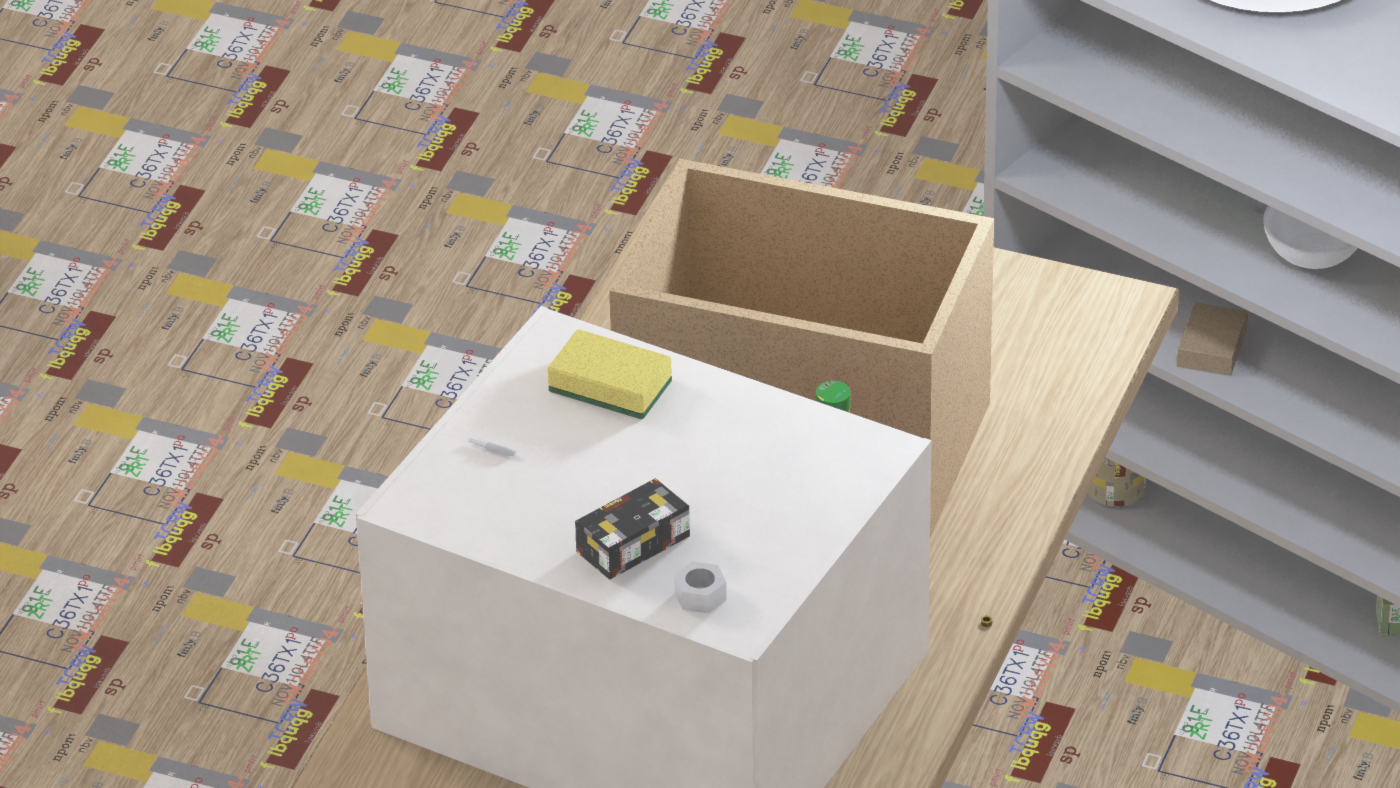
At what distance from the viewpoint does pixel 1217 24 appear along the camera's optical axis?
5916 millimetres

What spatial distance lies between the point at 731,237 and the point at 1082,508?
118.8 cm

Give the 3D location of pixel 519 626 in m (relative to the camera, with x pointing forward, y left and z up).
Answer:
(4.924, 0.152, -0.196)

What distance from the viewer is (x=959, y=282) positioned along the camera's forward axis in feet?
17.106

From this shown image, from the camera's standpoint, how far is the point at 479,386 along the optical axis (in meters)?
5.075

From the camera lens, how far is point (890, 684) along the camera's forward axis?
5.109m

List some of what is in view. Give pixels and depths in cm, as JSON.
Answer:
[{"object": "nut", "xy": [698, 579], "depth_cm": 486.8}, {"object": "sponge", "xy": [610, 374], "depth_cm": 504.1}]

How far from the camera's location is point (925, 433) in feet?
17.061

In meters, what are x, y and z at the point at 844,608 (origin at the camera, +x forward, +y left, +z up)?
(4.948, -0.123, -0.182)

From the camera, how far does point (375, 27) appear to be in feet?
23.585

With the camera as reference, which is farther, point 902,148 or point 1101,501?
point 902,148

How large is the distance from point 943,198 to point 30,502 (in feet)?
3.816

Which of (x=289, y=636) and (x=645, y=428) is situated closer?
(x=645, y=428)

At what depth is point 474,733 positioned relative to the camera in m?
5.039

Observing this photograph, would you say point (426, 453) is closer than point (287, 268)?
Yes

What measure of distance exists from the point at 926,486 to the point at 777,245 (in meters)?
0.418

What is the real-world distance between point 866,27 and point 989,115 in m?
1.031

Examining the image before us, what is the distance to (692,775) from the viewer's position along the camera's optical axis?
492.6cm
